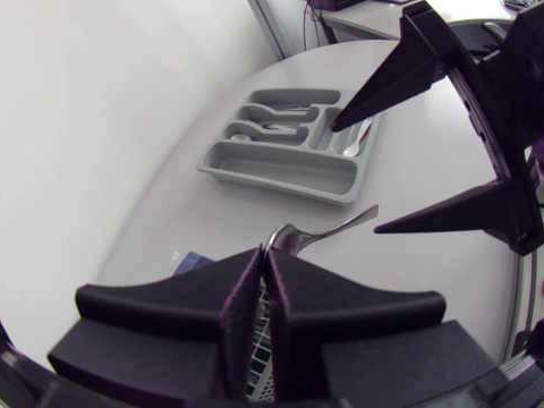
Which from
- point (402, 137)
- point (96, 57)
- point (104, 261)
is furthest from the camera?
point (104, 261)

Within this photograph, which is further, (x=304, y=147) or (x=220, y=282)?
(x=304, y=147)

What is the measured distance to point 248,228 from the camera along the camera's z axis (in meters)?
0.482

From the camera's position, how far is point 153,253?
555 millimetres

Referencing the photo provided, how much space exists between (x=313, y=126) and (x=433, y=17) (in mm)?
400

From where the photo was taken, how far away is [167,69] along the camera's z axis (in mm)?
705

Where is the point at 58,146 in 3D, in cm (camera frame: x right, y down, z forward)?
(-54.5, -13.4, 47.5)

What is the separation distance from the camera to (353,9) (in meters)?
0.913

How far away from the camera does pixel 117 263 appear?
0.595m

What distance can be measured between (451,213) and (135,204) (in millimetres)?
783

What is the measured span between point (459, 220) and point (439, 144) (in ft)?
1.280

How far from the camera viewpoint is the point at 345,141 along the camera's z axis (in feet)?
1.579

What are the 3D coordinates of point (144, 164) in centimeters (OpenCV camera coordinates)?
(-39.0, -11.5, 71.2)

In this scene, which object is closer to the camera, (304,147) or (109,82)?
(304,147)

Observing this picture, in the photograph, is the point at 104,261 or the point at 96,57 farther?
the point at 104,261

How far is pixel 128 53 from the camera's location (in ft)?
1.895

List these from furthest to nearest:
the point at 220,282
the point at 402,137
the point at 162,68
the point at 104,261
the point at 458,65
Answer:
the point at 162,68
the point at 104,261
the point at 402,137
the point at 458,65
the point at 220,282

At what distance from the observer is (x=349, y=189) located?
433 millimetres

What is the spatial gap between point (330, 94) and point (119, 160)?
59.7 cm

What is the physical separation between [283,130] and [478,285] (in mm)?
490

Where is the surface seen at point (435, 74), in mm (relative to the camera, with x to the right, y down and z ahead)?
(95, -72, 111)

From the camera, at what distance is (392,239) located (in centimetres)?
35.6

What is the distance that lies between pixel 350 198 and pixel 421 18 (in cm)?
30.8
